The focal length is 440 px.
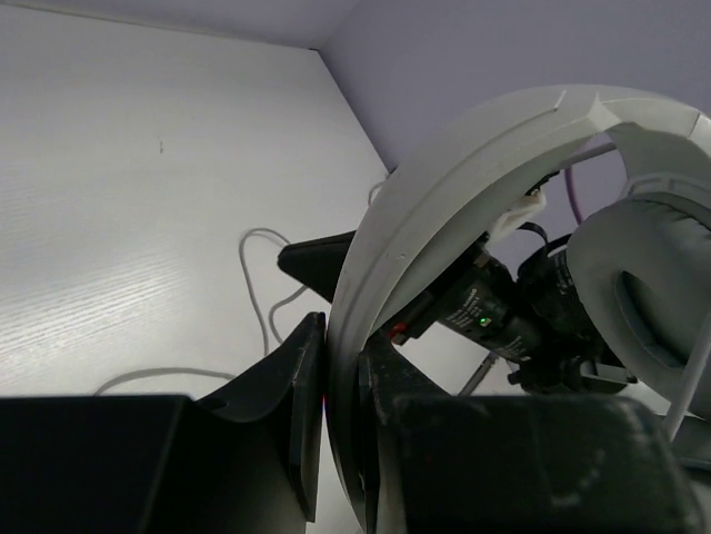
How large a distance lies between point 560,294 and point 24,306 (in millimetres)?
424

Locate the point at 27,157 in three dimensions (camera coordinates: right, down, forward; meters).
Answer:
(-0.321, -0.112, 0.416)

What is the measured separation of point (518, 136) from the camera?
0.094 metres

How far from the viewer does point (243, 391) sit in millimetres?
82

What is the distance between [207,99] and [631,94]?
0.619 meters

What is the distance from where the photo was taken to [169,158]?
1.730 feet

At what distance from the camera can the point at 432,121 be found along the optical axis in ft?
2.650

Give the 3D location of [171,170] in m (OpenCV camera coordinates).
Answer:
(-0.226, -0.124, 0.522)

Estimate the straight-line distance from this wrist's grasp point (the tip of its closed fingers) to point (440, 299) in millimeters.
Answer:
144

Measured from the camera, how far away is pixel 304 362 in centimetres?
10.0

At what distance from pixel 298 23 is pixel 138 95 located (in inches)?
14.73

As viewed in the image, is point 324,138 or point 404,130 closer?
point 324,138

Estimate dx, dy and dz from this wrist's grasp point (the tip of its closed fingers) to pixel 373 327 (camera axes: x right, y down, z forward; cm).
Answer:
(1.0, -0.2, -3.8)

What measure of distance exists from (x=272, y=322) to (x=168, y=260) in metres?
0.139

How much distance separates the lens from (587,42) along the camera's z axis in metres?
0.640

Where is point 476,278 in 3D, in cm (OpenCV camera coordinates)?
(7.6, 0.4, 28.2)

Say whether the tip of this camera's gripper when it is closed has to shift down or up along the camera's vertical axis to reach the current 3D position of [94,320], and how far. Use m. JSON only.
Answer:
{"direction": "down", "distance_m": 0.028}

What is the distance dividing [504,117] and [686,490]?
0.284ft

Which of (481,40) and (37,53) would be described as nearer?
(37,53)

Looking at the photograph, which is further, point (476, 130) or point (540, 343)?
point (540, 343)

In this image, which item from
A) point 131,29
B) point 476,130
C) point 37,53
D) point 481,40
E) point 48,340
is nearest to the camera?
point 476,130

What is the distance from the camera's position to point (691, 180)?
12.8 cm

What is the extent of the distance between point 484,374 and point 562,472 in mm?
813

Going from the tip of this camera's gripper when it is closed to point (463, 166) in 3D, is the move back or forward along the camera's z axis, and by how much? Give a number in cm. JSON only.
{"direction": "back", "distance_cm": 5.3}

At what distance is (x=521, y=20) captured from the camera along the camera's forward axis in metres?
0.679

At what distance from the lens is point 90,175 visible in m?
0.451

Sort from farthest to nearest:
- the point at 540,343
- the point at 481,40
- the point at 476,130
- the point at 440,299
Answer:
1. the point at 481,40
2. the point at 540,343
3. the point at 440,299
4. the point at 476,130
